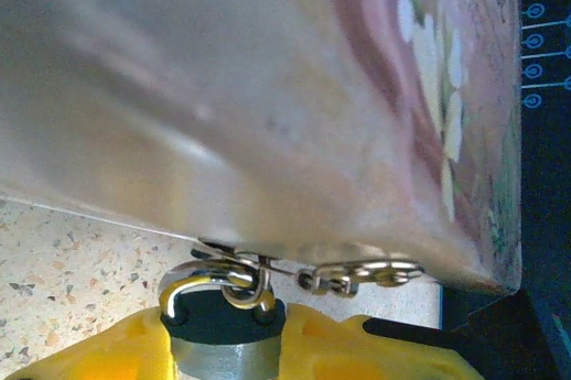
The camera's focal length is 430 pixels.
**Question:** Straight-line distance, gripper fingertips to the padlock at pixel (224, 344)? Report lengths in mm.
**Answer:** 14mm

